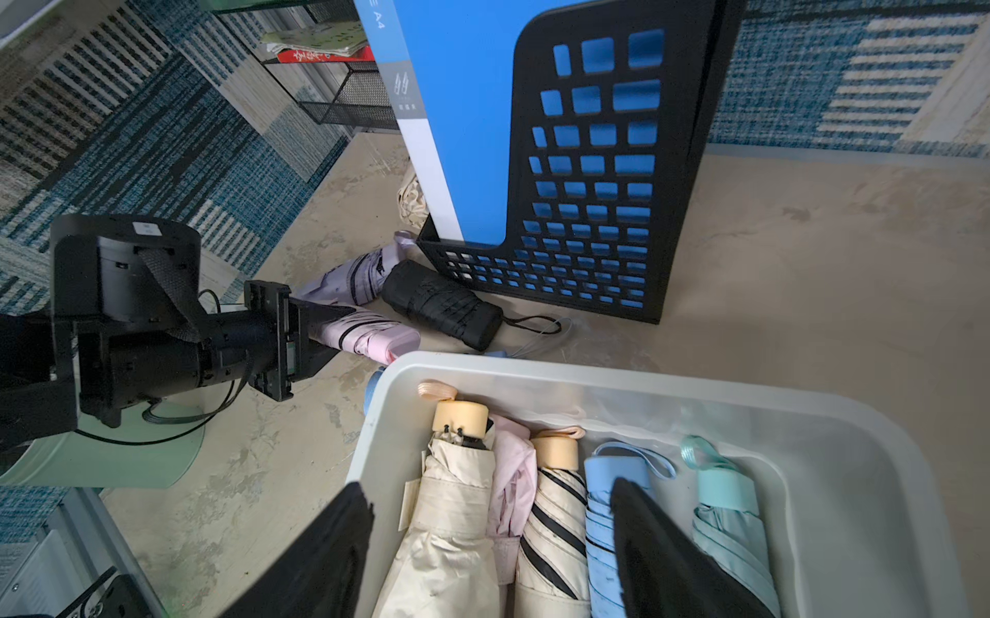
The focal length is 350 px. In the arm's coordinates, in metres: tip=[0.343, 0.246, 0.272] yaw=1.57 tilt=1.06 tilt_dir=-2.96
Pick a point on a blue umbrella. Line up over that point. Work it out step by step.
Blue umbrella: at (597, 509)
Going straight down, the gripper lands at: (576, 529)
Offset right in the picture ≈ 0.018 m
Offset up in the picture ≈ 0.012 m
Picture right, in the arm's axes = (cos(yaw), sin(yaw)) = (cos(1.57), sin(1.57)) = (0.001, 1.000)
Picture up, in the arm's axes = (-sin(yaw), cos(yaw)) = (-1.000, 0.001)
Move = offset right × picture right + offset up × picture up = 0.018 × (0.001, 1.000) + 0.012 × (-1.000, 0.001) = (-0.012, 0.018) m
Goal = tip + move = (0.343, 0.246) + (-0.012, 0.018) = (0.331, 0.264) m
Length of the move = √((-0.012)² + 0.018²) = 0.022 m
Lined up to begin with (within 0.02 m)? 0.022 ≥ 0.02, so no
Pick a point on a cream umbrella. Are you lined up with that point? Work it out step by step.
Cream umbrella: at (455, 502)
Going straight down, the gripper lands at: (576, 529)
Offset right in the picture ≈ -0.073 m
Offset up in the picture ≈ 0.013 m
Picture right, in the arm's axes = (cos(yaw), sin(yaw)) = (cos(1.57), sin(1.57)) = (0.001, 1.000)
Picture up, in the arm's axes = (-sin(yaw), cos(yaw)) = (-1.000, 0.001)
Move = offset right × picture right + offset up × picture up = -0.073 × (0.001, 1.000) + 0.013 × (-1.000, 0.001) = (-0.013, -0.073) m
Goal = tip + move = (0.343, 0.246) + (-0.013, -0.073) = (0.330, 0.173) m
Length of the move = √((-0.013)² + (-0.073)²) = 0.074 m
Lined up (within 0.02 m)? 0.074 ≥ 0.02, so no
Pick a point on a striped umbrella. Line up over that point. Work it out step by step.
Striped umbrella: at (557, 513)
Going straight down, the gripper lands at: (576, 529)
Offset right in the picture ≈ -0.013 m
Offset up in the picture ≈ 0.010 m
Picture right, in the arm's axes = (cos(yaw), sin(yaw)) = (cos(1.57), sin(1.57)) = (0.001, 1.000)
Picture up, in the arm's axes = (-sin(yaw), cos(yaw)) = (-1.000, 0.001)
Move = offset right × picture right + offset up × picture up = -0.013 × (0.001, 1.000) + 0.010 × (-1.000, 0.001) = (-0.010, -0.013) m
Goal = tip + move = (0.343, 0.246) + (-0.010, -0.013) = (0.333, 0.233) m
Length of the move = √((-0.010)² + (-0.013)²) = 0.016 m
Lined up to begin with (within 0.02 m)? 0.016 < 0.02, so yes
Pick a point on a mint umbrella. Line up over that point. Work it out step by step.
Mint umbrella: at (726, 509)
Going straight down, the gripper lands at: (576, 529)
Offset right in the picture ≈ 0.102 m
Offset up in the picture ≈ 0.010 m
Picture right, in the arm's axes = (cos(yaw), sin(yaw)) = (cos(1.57), sin(1.57)) = (0.001, 1.000)
Picture up, in the arm's axes = (-sin(yaw), cos(yaw)) = (-1.000, 0.001)
Move = offset right × picture right + offset up × picture up = 0.102 × (0.001, 1.000) + 0.010 × (-1.000, 0.001) = (-0.010, 0.102) m
Goal = tip + move = (0.343, 0.246) + (-0.010, 0.102) = (0.333, 0.348) m
Length of the move = √((-0.010)² + 0.102²) = 0.102 m
Lined up to begin with (within 0.02 m)? 0.102 ≥ 0.02, so no
